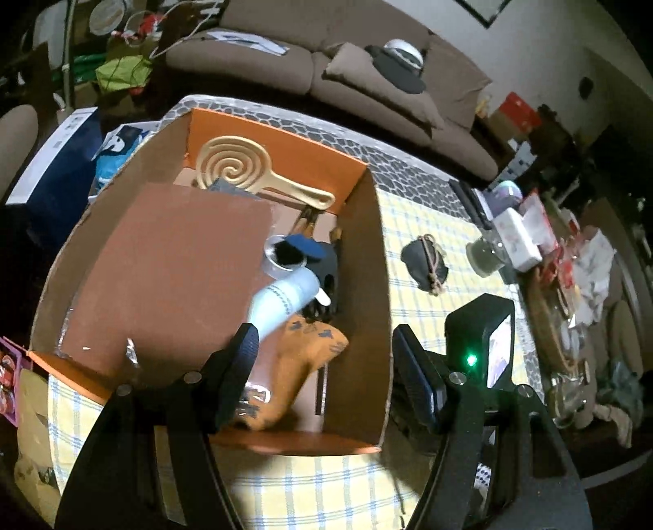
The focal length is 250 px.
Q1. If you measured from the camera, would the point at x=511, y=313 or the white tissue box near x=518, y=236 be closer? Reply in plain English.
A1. From the camera's viewpoint, the closer of the point at x=511, y=313 and the white tissue box near x=518, y=236 is the point at x=511, y=313.

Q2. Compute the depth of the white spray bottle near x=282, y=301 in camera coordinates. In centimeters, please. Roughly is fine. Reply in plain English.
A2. From the viewpoint of this photo, the white spray bottle near x=282, y=301 is 19 cm away.

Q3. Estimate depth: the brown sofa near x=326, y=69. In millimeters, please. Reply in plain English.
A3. The range from the camera to the brown sofa near x=326, y=69 is 751 mm.

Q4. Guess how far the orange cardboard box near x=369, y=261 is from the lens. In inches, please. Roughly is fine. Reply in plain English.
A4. The camera is separated from the orange cardboard box near x=369, y=261 by 9 in.

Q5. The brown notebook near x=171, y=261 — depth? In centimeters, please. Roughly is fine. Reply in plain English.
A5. The camera is separated from the brown notebook near x=171, y=261 by 16 cm.

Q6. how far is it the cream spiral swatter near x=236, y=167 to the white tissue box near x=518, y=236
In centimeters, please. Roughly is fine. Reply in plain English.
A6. A straight line from the cream spiral swatter near x=236, y=167 to the white tissue box near x=518, y=236 would be 68 cm long.

